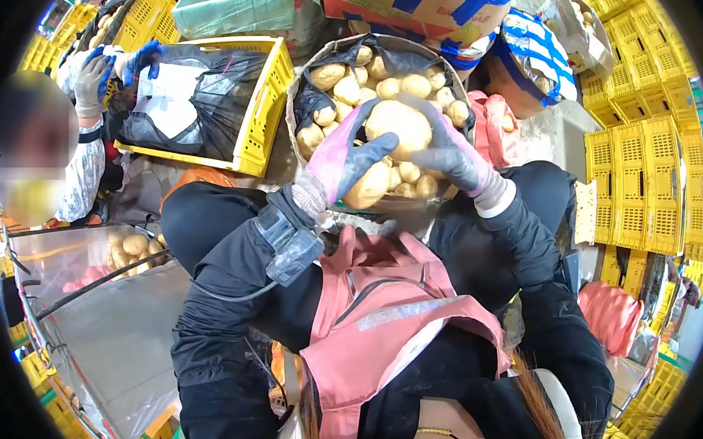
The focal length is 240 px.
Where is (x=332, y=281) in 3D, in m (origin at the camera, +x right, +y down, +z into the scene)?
(-0.036, 0.119, 0.451)

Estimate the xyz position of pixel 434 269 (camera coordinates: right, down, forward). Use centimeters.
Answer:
(17.4, 10.7, 48.1)

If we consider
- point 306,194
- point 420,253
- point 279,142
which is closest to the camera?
point 306,194

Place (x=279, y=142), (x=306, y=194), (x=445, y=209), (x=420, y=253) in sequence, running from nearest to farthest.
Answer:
1. (x=306, y=194)
2. (x=420, y=253)
3. (x=445, y=209)
4. (x=279, y=142)

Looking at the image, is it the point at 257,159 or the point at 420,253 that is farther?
the point at 257,159

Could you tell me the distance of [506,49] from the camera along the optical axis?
50.0 cm

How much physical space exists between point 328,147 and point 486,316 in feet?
0.987

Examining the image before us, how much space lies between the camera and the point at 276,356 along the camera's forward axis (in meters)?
0.502

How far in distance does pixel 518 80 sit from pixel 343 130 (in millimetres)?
709

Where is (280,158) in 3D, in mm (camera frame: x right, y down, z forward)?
(-245, -210, 790)

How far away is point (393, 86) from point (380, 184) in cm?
40.4

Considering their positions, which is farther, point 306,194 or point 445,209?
point 445,209

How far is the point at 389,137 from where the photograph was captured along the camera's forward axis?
281 mm

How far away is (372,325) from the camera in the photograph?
292 mm

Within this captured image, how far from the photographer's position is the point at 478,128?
2.023 feet

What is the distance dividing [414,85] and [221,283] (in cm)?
58.3

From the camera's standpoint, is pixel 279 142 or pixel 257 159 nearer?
pixel 257 159

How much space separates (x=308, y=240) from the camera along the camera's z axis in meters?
0.251

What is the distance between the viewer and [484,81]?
2.341ft

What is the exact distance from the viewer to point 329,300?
1.373 feet

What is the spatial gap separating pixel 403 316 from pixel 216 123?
576 millimetres

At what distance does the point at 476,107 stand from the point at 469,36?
0.254m

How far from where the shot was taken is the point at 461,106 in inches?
19.87
